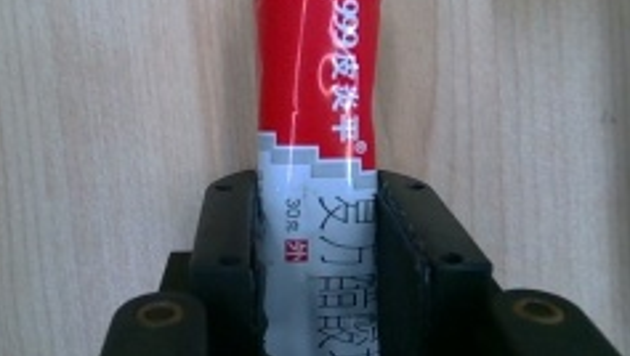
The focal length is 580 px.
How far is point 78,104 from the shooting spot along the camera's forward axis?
10.7cm

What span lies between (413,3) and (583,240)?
2.19 inches

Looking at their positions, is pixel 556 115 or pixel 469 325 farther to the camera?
pixel 556 115

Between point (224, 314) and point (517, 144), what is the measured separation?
69 mm

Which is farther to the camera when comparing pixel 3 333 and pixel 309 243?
pixel 3 333

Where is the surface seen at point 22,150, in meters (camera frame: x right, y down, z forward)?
(-0.057, -0.005, 0.107)

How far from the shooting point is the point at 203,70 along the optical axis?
4.27 inches

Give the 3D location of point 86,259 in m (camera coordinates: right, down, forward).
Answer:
(-0.045, 0.016, 0.109)

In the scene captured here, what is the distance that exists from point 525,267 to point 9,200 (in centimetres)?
10.1

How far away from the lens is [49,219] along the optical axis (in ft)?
0.356

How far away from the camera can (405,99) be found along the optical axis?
0.111 metres

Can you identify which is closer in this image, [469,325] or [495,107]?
[469,325]

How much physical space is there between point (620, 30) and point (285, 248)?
7.7cm

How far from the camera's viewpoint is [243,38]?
109 millimetres

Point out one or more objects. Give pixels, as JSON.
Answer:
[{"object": "tube", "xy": [320, 126]}]

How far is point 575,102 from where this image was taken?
0.113m

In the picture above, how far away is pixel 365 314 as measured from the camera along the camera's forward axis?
3.43 inches

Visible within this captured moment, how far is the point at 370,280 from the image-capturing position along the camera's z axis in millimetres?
87
